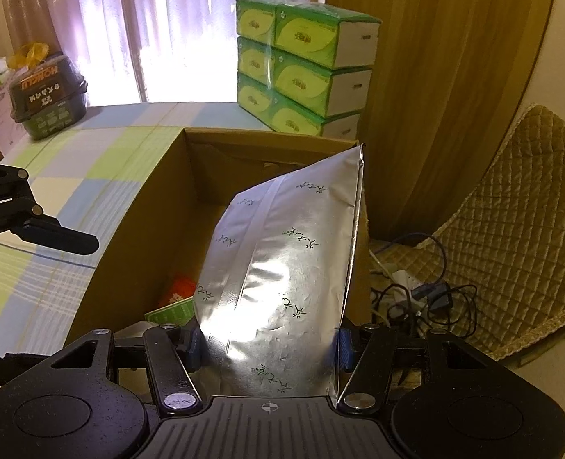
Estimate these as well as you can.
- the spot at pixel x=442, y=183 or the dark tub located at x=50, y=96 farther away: The spot at pixel x=442, y=183
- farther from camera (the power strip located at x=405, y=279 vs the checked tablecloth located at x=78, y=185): The power strip
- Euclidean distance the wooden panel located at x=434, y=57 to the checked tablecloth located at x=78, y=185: 29.5 inches
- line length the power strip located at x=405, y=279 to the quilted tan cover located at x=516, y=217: 11.2 inches
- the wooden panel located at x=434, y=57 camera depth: 20.3 inches
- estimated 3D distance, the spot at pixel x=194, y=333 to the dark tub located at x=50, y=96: 29.0 inches
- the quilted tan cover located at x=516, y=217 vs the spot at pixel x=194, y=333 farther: The quilted tan cover located at x=516, y=217
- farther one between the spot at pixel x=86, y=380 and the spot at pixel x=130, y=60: The spot at pixel x=130, y=60
